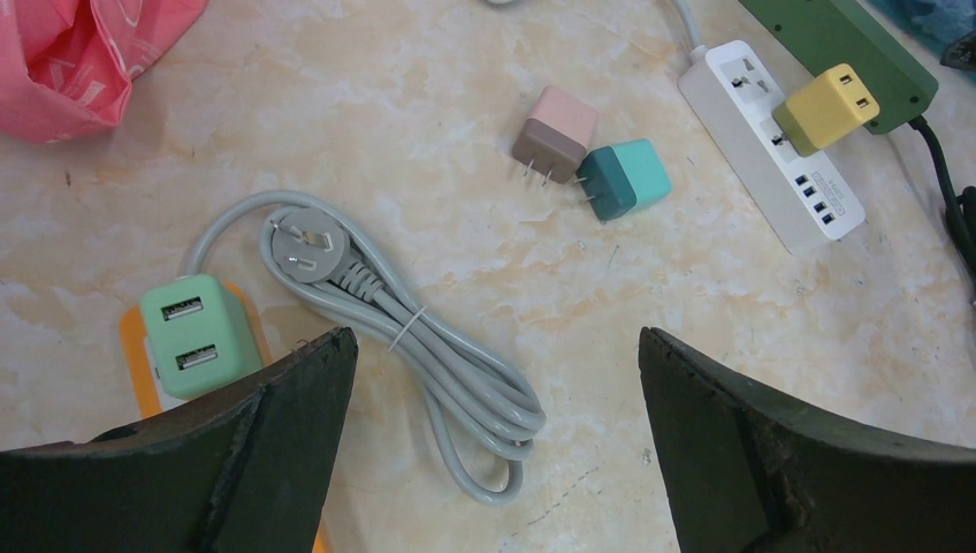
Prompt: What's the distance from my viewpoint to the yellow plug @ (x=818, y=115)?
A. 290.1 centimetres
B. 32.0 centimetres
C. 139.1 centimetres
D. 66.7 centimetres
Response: B. 32.0 centimetres

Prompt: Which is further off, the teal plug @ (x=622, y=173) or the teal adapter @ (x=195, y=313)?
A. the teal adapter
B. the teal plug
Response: B. the teal plug

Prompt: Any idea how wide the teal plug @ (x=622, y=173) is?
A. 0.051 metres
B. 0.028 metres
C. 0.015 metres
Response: A. 0.051 metres

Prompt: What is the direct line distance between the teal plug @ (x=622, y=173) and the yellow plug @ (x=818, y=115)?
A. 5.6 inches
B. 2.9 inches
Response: A. 5.6 inches

